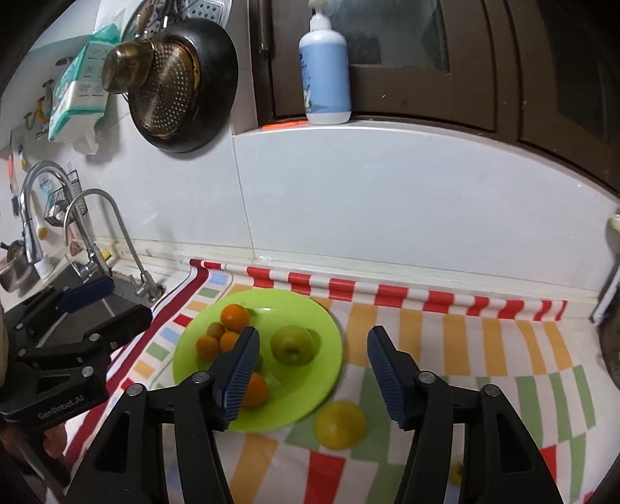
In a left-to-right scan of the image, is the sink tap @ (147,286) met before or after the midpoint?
before
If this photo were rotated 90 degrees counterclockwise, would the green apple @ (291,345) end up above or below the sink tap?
above
